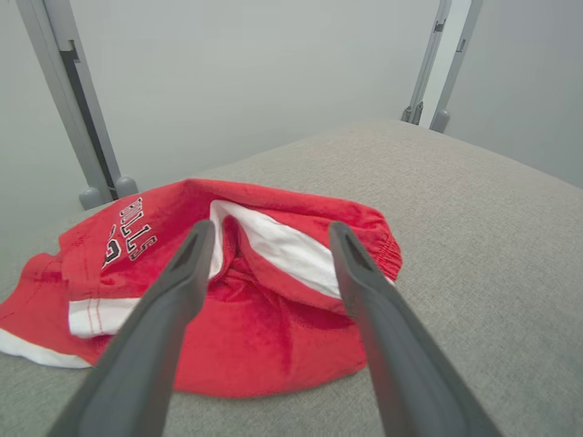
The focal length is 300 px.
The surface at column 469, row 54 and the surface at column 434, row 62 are 116mm apart.
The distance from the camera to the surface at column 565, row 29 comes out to 659mm.
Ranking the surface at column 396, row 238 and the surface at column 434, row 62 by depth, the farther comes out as the surface at column 434, row 62.
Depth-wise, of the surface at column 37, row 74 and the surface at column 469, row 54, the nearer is the surface at column 37, row 74.
